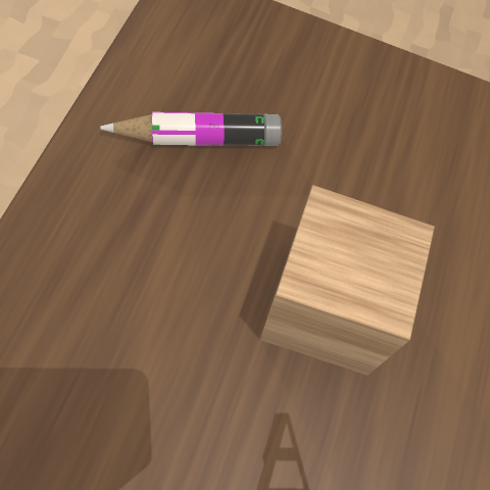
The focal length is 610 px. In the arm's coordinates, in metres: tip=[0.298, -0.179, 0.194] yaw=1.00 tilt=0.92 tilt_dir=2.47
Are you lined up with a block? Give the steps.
Block: at (349, 283)
Where the gripper would land, going straight down: (229, 480)
Error right in the image: about 0.036 m
Error up in the image: about 0.067 m
Image right, in the arm's axes = (cos(yaw), sin(yaw)) = (cos(1.00), sin(1.00)) = (0.540, 0.841)
Image up, in the arm's axes = (-sin(yaw), cos(yaw)) = (-0.841, 0.540)
Move = error right * image right + error up * image up = 0.036 * (0.540, 0.841) + 0.067 * (-0.841, 0.540) = (-0.037, 0.066) m
Goal = tip + move = (0.298, -0.179) + (-0.037, 0.066) = (0.261, -0.113) m
Distance to move = sqrt((-0.037)^2 + 0.066^2) = 0.076 m
Lined up (within 0.02 m)? 0.076 >= 0.02, so no
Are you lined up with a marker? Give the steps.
Marker: at (202, 129)
Where the gripper would land, going straight down: (229, 480)
Error right in the image: about -0.028 m
Error up in the image: about 0.162 m
Image right, in the arm's axes = (cos(yaw), sin(yaw)) = (cos(1.00), sin(1.00)) = (0.540, 0.841)
Image up, in the arm's axes = (-sin(yaw), cos(yaw)) = (-0.841, 0.540)
Move = error right * image right + error up * image up = -0.028 * (0.540, 0.841) + 0.162 * (-0.841, 0.540) = (-0.151, 0.064) m
Goal = tip + move = (0.298, -0.179) + (-0.151, 0.064) = (0.147, -0.115) m
Distance to move = sqrt((-0.151)^2 + 0.064^2) = 0.164 m
Lined up (within 0.02 m)? 0.164 >= 0.02, so no
